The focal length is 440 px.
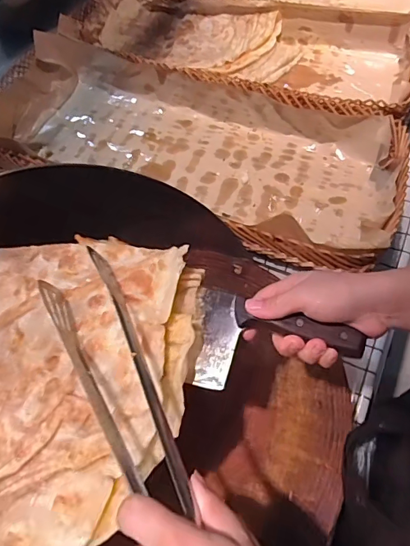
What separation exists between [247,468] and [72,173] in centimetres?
41.0

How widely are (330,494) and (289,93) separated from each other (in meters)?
0.63

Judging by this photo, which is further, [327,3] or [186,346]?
[327,3]

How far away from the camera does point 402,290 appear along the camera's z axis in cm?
37.2

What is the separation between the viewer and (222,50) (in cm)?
98.0

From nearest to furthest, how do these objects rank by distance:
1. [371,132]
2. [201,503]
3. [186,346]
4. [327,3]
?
[201,503]
[186,346]
[371,132]
[327,3]

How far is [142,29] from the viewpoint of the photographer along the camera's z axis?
107.3 cm

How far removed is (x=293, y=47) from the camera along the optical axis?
95.3 centimetres

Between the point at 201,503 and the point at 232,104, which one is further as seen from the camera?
the point at 232,104

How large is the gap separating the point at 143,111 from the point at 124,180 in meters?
0.44

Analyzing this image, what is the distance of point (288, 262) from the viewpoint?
2.187 ft

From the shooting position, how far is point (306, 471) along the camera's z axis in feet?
1.83

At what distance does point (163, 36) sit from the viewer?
1042 mm

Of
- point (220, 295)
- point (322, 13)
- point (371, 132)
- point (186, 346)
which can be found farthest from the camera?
point (322, 13)

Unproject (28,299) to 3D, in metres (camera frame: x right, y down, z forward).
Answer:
(-0.179, 0.019, 0.488)

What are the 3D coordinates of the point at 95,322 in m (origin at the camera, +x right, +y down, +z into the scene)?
(-0.101, 0.040, 0.445)

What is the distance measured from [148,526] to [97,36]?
1096 millimetres

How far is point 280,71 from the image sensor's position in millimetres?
915

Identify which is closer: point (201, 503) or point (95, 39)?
point (201, 503)

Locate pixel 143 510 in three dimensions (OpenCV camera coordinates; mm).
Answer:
(-35, 138, 301)

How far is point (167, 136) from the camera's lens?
0.86m

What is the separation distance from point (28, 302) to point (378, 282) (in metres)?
0.35

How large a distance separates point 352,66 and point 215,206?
1.567ft
